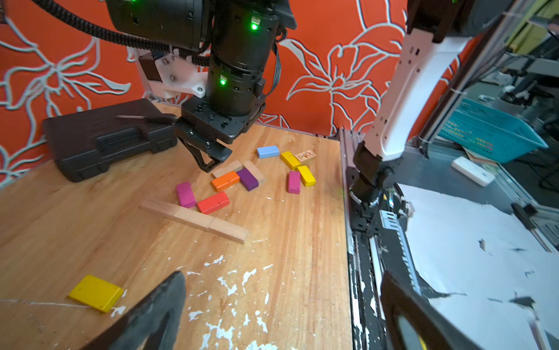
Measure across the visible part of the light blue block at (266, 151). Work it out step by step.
Physical size: about 6.3 cm
Edges: (258, 153), (279, 150)
Size in pixels = sqrt((279 - 258)^2 + (153 - 150)^2) = 21 px
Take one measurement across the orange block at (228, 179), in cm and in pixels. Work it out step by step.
Physical size: about 6.3 cm
Edges: (213, 187), (238, 175)
Size in pixels = sqrt((238 - 213)^2 + (187 - 175)^2) = 28 px
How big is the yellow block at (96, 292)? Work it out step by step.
Physical size: about 6.4 cm
Edges: (77, 284), (116, 301)
Size in pixels = sqrt((116 - 77)^2 + (301 - 284)^2) = 43 px
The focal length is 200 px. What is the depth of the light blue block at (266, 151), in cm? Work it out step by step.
Depth = focal length * physical size / size in pixels = 200 * 6.3 / 21 = 60.0 cm
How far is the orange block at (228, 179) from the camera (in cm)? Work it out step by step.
Depth = focal length * physical size / size in pixels = 200 * 6.3 / 28 = 45.0 cm
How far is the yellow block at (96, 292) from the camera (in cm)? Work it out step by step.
Depth = focal length * physical size / size in pixels = 200 * 6.4 / 43 = 29.8 cm
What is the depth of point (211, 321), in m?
0.289
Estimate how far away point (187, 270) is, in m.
0.334
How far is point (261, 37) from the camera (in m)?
0.184
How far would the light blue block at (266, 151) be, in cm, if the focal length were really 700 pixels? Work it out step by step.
Depth = focal length * physical size / size in pixels = 700 * 6.3 / 21 = 210.0 cm
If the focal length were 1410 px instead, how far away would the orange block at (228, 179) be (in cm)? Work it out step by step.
Depth = focal length * physical size / size in pixels = 1410 * 6.3 / 28 = 317.2 cm
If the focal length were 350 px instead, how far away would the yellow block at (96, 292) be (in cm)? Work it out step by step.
Depth = focal length * physical size / size in pixels = 350 * 6.4 / 43 = 52.1 cm
